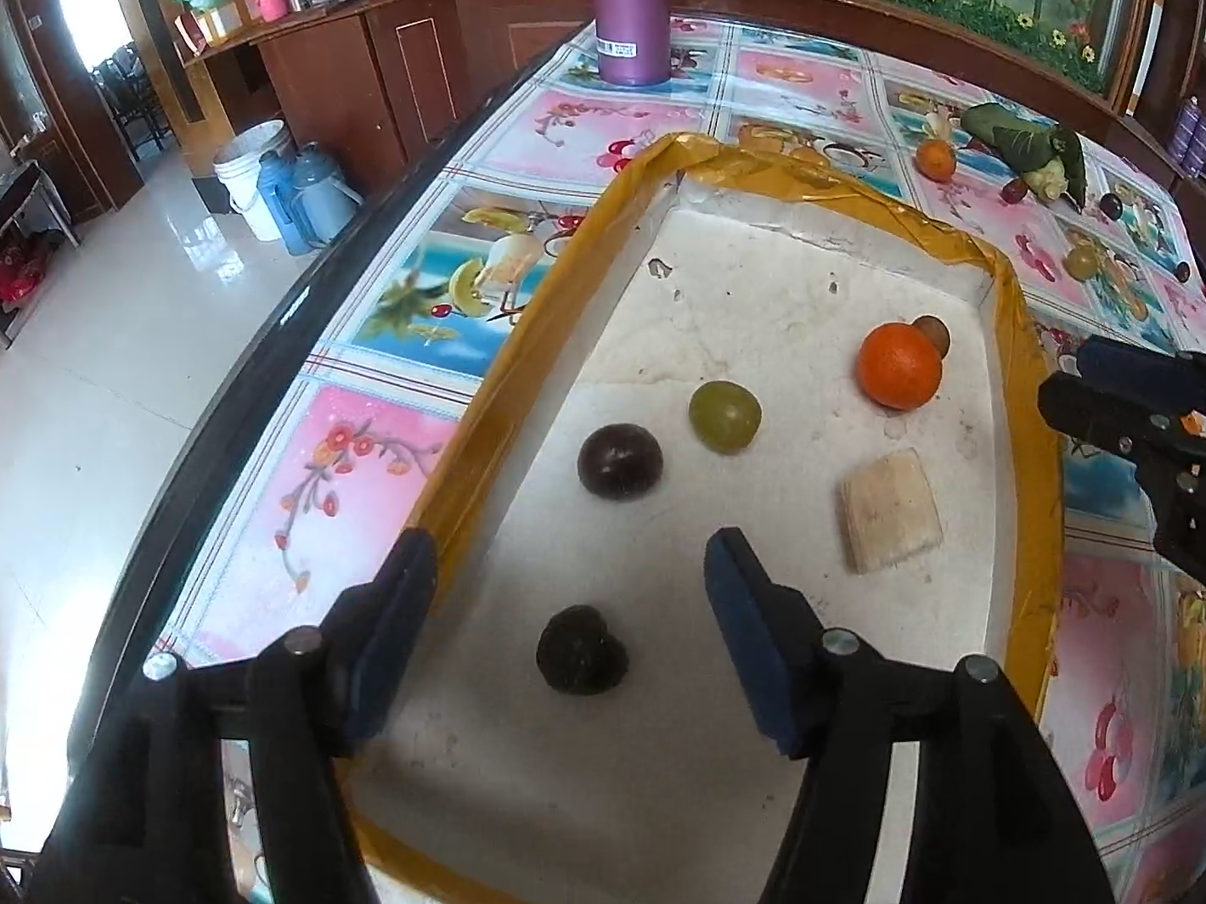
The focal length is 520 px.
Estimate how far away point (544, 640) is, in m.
0.133
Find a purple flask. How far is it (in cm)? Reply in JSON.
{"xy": [621, 6], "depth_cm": 32.0}
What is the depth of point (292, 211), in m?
1.370
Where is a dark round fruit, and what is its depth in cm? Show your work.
Pixel: (621, 458)
Endpoints: (577, 462), (662, 462)
Span in pixels = 662 - 577 = 85 px
True span ≈ 2.8 cm
Distance from the camera = focal length × true span / span in pixels = 520 × 2.8 / 85 = 17.1 cm
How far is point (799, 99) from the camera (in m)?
0.354
